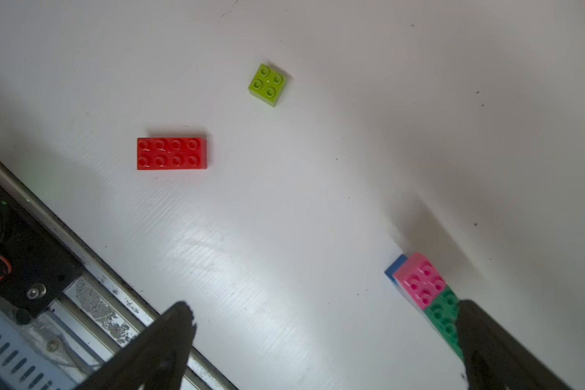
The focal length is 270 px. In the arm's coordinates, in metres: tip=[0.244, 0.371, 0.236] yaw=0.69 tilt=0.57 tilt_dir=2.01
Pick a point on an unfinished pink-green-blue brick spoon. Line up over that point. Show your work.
Unfinished pink-green-blue brick spoon: pixel (420, 282)
Going straight down, the gripper lands at: (289, 232)
Error right in the image: about 0.124 m
Error up in the image: about -0.037 m
Image right, in the arm's axes = (cos(yaw), sin(yaw)) = (cos(0.69), sin(0.69)) = (0.771, 0.637)
Image up, in the arm's axes = (-sin(yaw), cos(yaw)) = (-0.637, 0.771)
Move = error right * image right + error up * image up = 0.124 * (0.771, 0.637) + (-0.037) * (-0.637, 0.771) = (0.119, 0.050) m
New position = tip + move = (0.244, 0.371) + (0.119, 0.050) = (0.363, 0.421) m
Distance to move = sqrt(0.119^2 + 0.050^2) = 0.129 m
Lined up already (within 0.02 m)? 0.129 >= 0.02, so no
